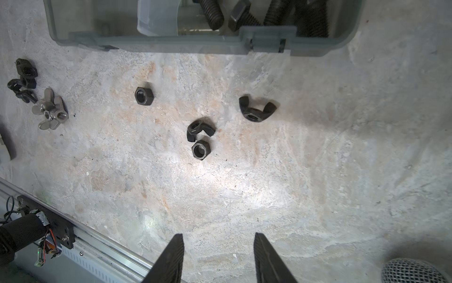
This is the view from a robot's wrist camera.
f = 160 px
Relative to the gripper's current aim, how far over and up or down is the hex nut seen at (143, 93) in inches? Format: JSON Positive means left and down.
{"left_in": 3.9, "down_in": -2.2}

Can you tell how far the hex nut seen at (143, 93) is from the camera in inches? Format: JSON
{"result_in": 8.5}

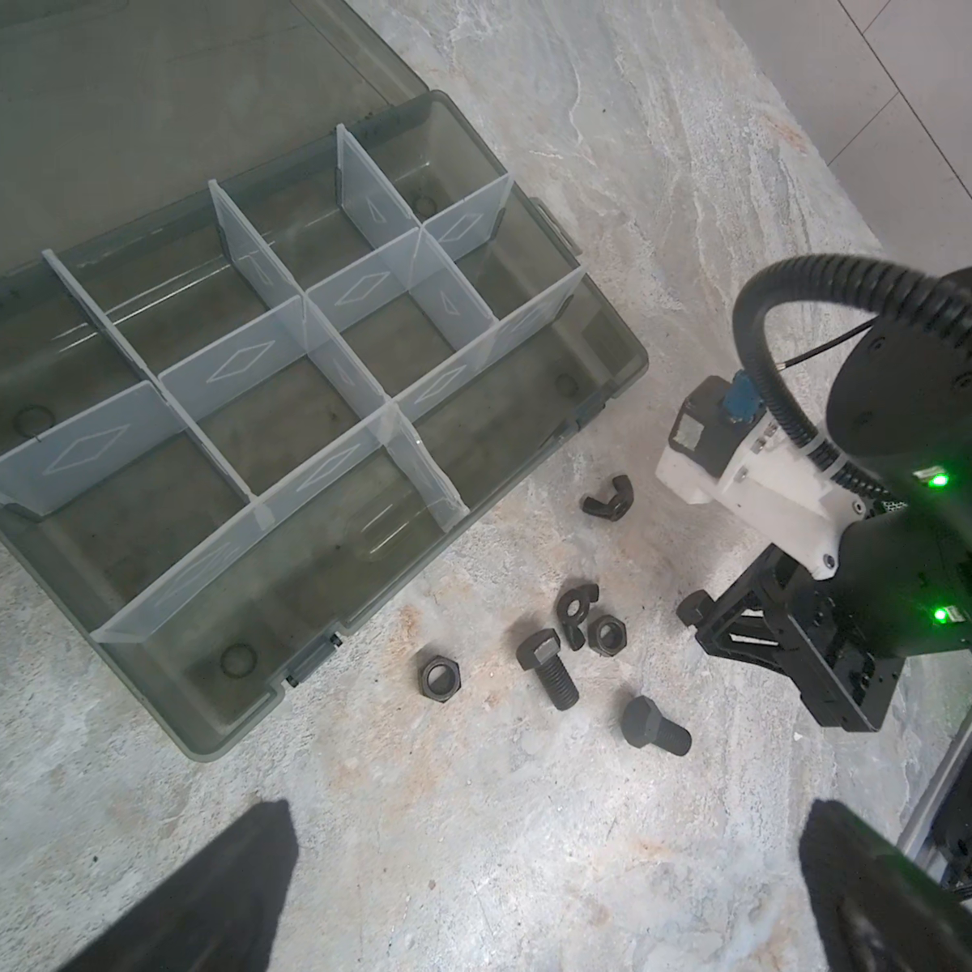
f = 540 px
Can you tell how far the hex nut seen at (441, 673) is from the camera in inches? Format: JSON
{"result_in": 11.6}

